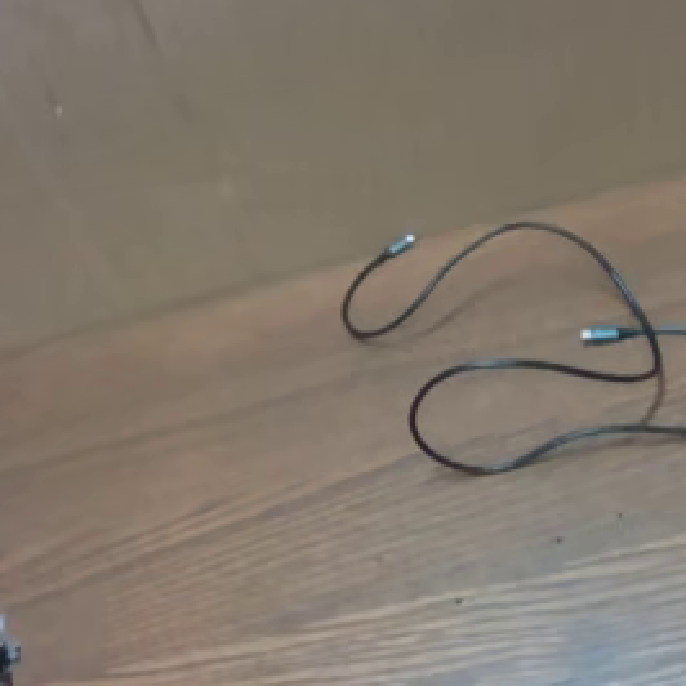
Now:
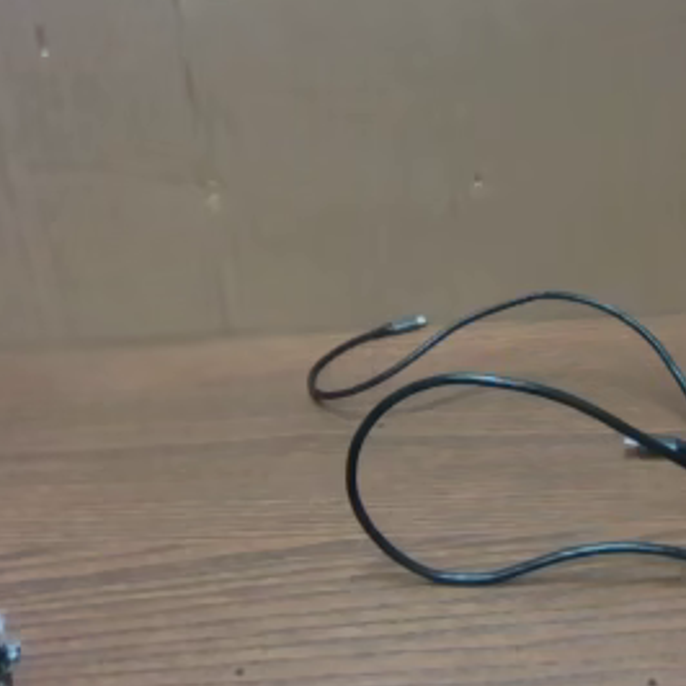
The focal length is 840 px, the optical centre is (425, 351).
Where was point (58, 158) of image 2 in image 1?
[93, 185]
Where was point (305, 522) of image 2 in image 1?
[383, 445]
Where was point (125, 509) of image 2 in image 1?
[257, 459]
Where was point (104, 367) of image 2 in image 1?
[180, 333]
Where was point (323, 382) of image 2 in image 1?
[356, 319]
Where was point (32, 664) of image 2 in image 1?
[253, 581]
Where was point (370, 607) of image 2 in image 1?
[443, 499]
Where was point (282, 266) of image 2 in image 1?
[292, 222]
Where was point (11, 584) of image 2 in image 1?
[210, 532]
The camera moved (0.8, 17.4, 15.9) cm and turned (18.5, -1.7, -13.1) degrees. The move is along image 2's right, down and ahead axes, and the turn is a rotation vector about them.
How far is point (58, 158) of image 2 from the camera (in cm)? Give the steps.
Same point in image 1: (93, 185)
Lens distortion: small
With the camera's turn undone = (93, 185) rotated by (-18.5, 1.7, 13.1) degrees = (143, 391)
Disparity in y = 391 − 158 = 233 px
Pixels from centre = 391 − 351 = 40 px
Depth = (focal length × move down − pixels from centre × move ahead) / disparity = (840 × 17.4 − 40 × 15.9) / 233 = (14616 − 636) / 233 = 13980 / 233 = 60.0 cm
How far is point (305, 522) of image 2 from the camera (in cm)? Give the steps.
Same point in image 1: (383, 445)
Lens distortion: small
With the camera's turn undone = (383, 445) rotated by (-18.5, 1.7, 13.1) degrees = (350, 727)
Disparity in y = 727 − 522 = 205 px
Pixels from centre = 727 − 351 = 376 px
Depth = (focal length × move down − pixels from centre × move ahead) / disparity = (840 × 17.4 − 376 × 15.9) / 205 = (14616 − 5978.4) / 205 = 8637.6 / 205 = 42.1 cm
